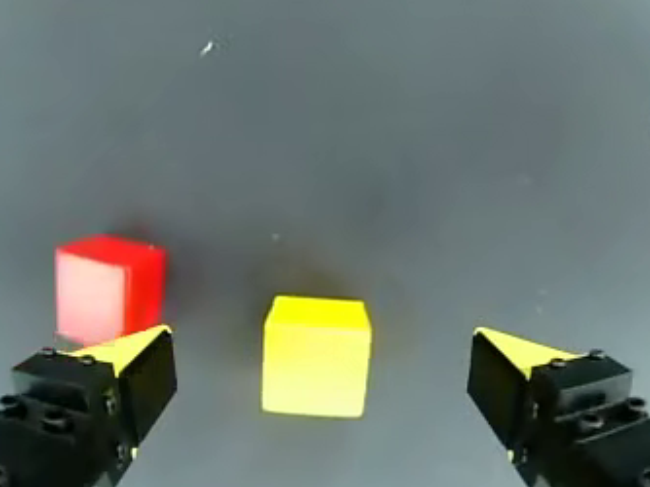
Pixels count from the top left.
The red cube at (109, 285) to the loose yellow cube at (316, 361), how far?
1: 0.5 inches
2: 0.8 inches
3: 1.5 inches
4: 2.6 inches
Answer:
4: 2.6 inches
Which is further off, the red cube at (109, 285) or the spot at (364, 180)?
1: the red cube at (109, 285)
2: the spot at (364, 180)
Answer:
2: the spot at (364, 180)
What is the depth value of the loose yellow cube at (316, 361)?
1: 11.0 inches
2: 2.9 inches
3: 4.5 inches
4: 7.0 inches
Answer:
3: 4.5 inches
